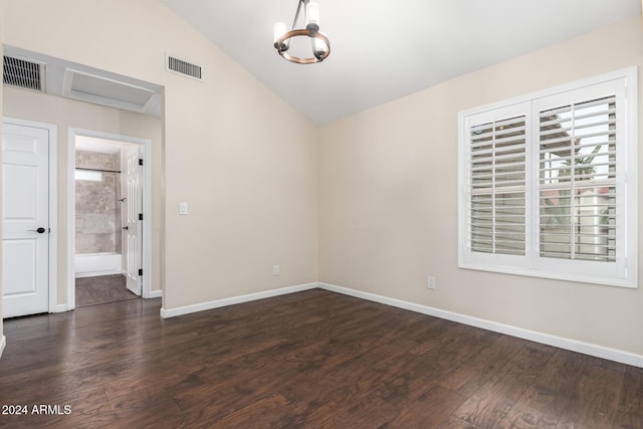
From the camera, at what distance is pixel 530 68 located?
2.85 metres

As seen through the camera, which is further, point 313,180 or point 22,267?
point 313,180

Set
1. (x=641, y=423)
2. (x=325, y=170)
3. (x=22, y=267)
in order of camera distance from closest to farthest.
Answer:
(x=641, y=423)
(x=22, y=267)
(x=325, y=170)

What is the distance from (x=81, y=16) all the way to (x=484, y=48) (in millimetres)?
3812

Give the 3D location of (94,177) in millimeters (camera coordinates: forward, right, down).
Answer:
(6934, -5059, -830)

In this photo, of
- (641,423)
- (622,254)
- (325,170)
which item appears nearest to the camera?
(641,423)

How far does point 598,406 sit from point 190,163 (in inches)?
160

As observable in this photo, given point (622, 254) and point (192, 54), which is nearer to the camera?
point (622, 254)

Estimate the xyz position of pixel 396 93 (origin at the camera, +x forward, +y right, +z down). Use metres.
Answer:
(3.82, 0.92, -1.48)

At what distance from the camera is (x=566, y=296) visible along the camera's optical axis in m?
2.64

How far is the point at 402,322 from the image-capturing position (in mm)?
3336

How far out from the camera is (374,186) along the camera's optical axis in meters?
4.19

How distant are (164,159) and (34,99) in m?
1.69

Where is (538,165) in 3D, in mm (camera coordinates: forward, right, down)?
(2787, 1944, -442)

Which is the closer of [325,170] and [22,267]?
[22,267]

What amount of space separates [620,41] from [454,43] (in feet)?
4.02

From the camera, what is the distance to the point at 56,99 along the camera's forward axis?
145 inches

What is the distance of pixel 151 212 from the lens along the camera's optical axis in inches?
174

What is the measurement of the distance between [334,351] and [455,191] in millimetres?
2068

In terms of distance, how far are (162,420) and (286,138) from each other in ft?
12.3

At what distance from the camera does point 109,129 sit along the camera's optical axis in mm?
4047

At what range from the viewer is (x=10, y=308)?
3.45 m

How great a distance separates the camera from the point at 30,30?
2.70 m
